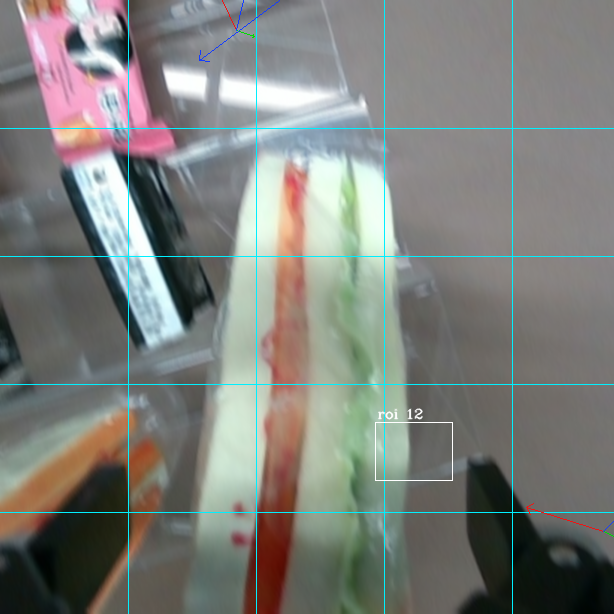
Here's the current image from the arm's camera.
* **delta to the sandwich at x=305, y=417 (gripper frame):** 0cm right, then 2cm up, then 1cm back
